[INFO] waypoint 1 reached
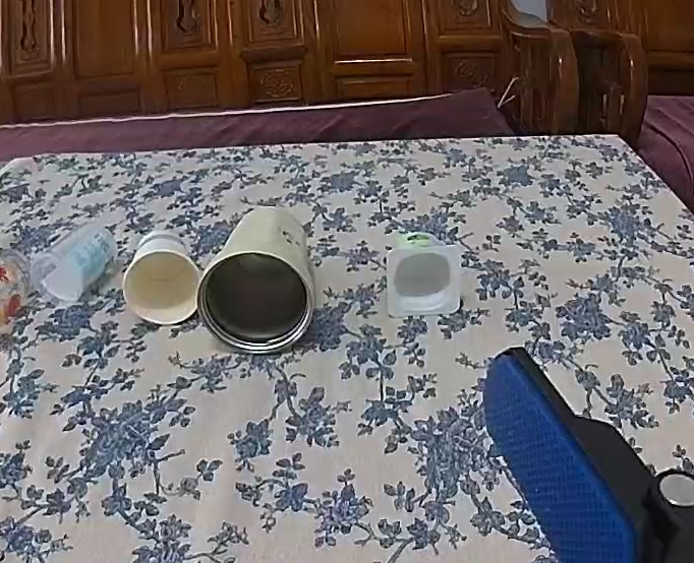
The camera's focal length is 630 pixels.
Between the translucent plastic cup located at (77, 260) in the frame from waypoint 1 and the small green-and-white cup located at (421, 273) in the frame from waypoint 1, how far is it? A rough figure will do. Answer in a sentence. The straight-line distance between the small green-and-white cup located at (421, 273) in the frame from waypoint 1 and the translucent plastic cup located at (77, 260) in the frame from waypoint 1 is 320 millimeters.
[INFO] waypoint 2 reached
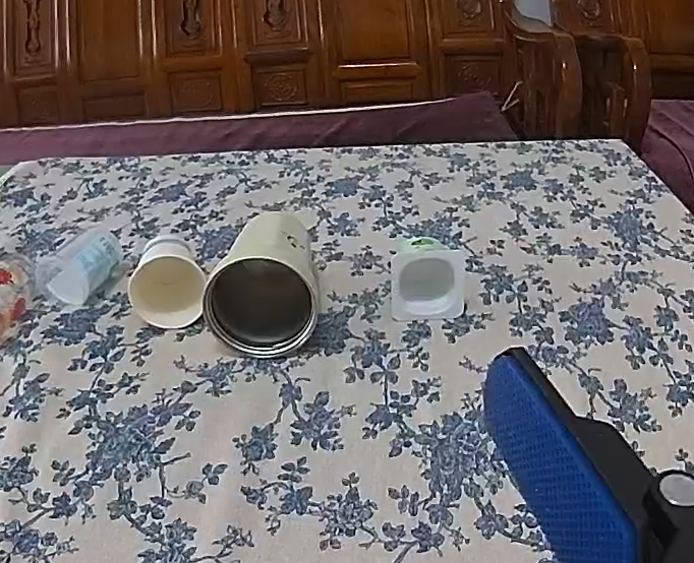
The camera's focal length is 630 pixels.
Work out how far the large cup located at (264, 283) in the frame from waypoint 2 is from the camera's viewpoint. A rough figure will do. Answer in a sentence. Looking through the camera, the large cup located at (264, 283) in the frame from waypoint 2 is about 539 millimeters away.
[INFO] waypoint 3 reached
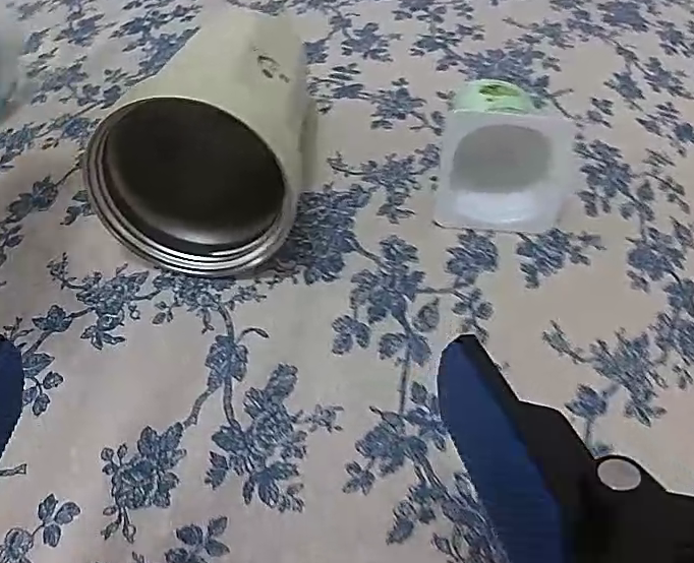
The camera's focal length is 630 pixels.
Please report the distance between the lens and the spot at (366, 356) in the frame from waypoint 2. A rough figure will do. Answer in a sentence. The picture puts the spot at (366, 356) in the frame from waypoint 2 at a depth of 508 millimeters.
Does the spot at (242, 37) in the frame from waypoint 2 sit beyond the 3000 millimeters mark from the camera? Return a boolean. false
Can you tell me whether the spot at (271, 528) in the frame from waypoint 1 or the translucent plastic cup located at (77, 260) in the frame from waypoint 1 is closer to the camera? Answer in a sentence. Out of the spot at (271, 528) in the frame from waypoint 1 and the translucent plastic cup located at (77, 260) in the frame from waypoint 1, closest to the camera is the spot at (271, 528) in the frame from waypoint 1.
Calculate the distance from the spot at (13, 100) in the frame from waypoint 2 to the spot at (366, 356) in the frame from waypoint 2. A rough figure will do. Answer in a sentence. The actual distance between the spot at (13, 100) in the frame from waypoint 2 and the spot at (366, 356) in the frame from waypoint 2 is close to 1549 millimeters.
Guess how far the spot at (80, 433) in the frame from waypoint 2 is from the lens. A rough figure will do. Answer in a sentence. The spot at (80, 433) in the frame from waypoint 2 is at a depth of 431 millimeters.
